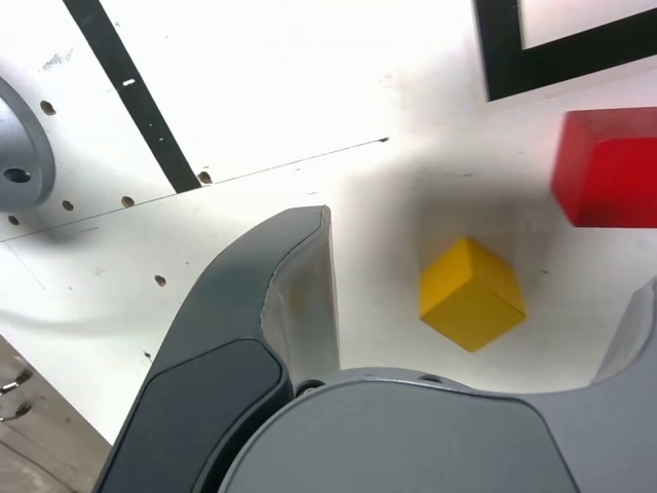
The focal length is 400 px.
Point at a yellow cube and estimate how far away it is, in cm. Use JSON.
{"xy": [471, 295], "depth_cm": 20.5}
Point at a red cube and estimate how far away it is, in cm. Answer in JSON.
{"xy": [610, 168], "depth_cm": 15.8}
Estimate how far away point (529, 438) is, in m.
0.05
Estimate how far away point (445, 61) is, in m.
0.18
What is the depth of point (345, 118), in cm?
20.9
